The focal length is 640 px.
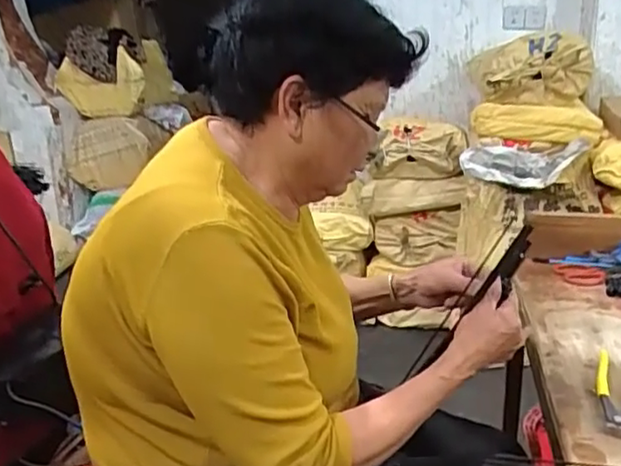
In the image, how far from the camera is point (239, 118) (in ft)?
2.481

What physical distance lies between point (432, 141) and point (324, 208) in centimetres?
46.1

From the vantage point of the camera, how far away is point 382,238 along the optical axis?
233.5cm

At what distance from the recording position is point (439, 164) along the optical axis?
217.6cm

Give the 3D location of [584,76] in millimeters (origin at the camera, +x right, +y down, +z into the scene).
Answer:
(936, -537, 2138)

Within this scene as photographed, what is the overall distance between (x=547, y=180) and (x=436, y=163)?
1.266 ft

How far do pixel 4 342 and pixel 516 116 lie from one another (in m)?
1.732

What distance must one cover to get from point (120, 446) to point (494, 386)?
1250 millimetres

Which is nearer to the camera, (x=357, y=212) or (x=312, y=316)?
(x=312, y=316)

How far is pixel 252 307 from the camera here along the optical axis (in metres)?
0.626

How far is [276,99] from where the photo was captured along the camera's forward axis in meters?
0.689

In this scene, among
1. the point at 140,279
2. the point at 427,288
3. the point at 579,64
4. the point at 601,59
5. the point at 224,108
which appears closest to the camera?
the point at 140,279

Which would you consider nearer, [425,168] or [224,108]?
[224,108]

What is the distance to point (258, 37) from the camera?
28.35 inches

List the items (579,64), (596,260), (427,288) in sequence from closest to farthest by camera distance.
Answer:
(427,288), (596,260), (579,64)

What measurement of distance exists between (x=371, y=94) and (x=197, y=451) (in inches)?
17.76

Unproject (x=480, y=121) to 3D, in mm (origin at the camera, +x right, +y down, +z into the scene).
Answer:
(596, -390, 2214)

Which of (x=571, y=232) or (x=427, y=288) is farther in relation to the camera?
(x=571, y=232)

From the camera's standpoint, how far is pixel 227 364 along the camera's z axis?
2.053ft

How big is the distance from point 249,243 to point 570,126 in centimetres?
177.0

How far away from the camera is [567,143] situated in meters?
2.078

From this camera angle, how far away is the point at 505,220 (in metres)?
2.057

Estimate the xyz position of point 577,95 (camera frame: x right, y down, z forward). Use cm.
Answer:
(94.1, -48.6, 220.4)
